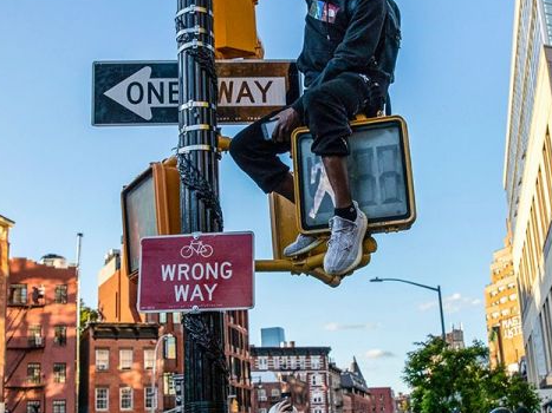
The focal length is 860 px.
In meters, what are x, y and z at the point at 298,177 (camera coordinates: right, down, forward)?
(0.11, -0.14, 4.21)

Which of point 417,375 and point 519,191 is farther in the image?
point 519,191

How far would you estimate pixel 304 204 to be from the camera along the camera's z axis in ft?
13.8

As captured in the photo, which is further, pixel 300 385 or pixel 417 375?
pixel 417 375

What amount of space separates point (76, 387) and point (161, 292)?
6492 centimetres

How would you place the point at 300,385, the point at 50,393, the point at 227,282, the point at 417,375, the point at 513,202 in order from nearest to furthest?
the point at 227,282, the point at 300,385, the point at 417,375, the point at 50,393, the point at 513,202

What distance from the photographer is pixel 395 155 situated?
4.13 metres

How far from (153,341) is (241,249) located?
71269 mm

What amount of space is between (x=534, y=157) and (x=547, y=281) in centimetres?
770

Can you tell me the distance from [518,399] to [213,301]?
4231 cm

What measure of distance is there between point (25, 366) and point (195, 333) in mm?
65353

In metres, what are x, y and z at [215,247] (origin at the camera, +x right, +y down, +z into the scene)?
(-0.28, 0.19, 3.98)

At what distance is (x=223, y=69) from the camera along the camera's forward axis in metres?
4.80

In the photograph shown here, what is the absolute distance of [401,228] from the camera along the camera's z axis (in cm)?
405

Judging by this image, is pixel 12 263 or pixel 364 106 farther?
pixel 12 263

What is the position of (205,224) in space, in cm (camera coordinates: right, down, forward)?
(-34, 9, 415)

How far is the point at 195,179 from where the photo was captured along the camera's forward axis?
421cm

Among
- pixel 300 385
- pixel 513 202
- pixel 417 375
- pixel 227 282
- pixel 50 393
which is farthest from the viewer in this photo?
pixel 513 202

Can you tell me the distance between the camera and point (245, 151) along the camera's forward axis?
462cm

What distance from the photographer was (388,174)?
4.12m

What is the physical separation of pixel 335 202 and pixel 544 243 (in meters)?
52.2

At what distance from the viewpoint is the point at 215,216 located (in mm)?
4236

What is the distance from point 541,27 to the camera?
151 ft
